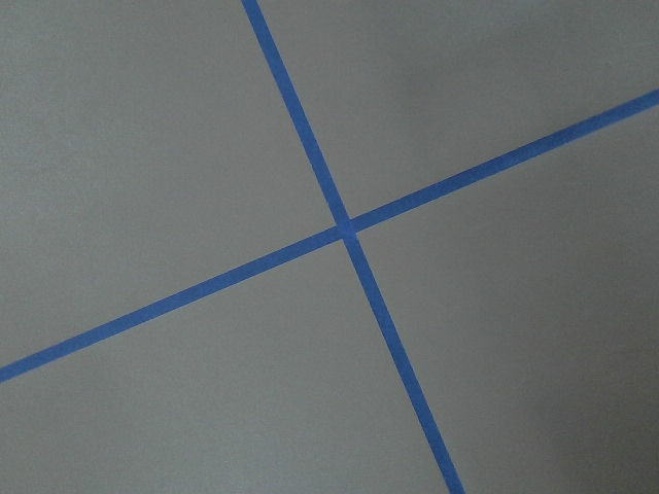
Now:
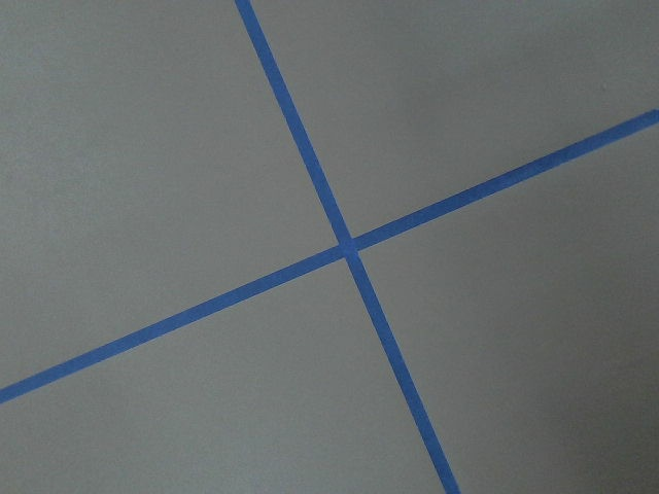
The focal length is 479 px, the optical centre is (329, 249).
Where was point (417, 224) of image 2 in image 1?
[416, 206]
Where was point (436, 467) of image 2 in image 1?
[433, 453]
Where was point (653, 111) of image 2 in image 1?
[655, 93]
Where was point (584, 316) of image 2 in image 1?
[584, 300]
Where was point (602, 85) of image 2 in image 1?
[605, 66]
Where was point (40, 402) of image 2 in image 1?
[28, 387]
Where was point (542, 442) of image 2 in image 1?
[540, 427]
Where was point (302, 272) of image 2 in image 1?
[298, 254]
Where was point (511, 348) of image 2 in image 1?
[510, 332]
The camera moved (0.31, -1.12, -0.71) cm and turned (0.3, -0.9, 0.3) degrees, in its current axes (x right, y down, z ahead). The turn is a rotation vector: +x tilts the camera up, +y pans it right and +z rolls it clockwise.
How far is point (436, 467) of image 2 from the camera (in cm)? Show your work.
In image 1: (433, 453)
Lens distortion: small
Without the rotation = (433, 453) rotated by (-0.3, 0.9, -0.3) degrees = (442, 456)
Disparity in y = 456 - 467 = -11 px
Pixels from centre = 456 - 249 = 207 px
Depth = (focal length · move down - pixels from centre · move ahead) / disparity = (479 · (-1.12) - 207 · (-0.71)) / (-11) = (-536.48 - (-146.97)) / (-11) = -389.51 / (-11) = 35.4 cm
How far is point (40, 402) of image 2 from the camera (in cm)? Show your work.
In image 1: (28, 387)
Lens distortion: small
Without the rotation = (28, 387) rotated by (-0.3, 0.9, -0.3) degrees = (39, 390)
Disparity in y = 390 - 402 = -12 px
Pixels from centre = 390 - 249 = 141 px
Depth = (focal length · move down - pixels from centre · move ahead) / disparity = (479 · (-1.12) - 141 · (-0.71)) / (-12) = (-536.48 - (-100.11)) / (-12) = -436.37 / (-12) = 36.4 cm
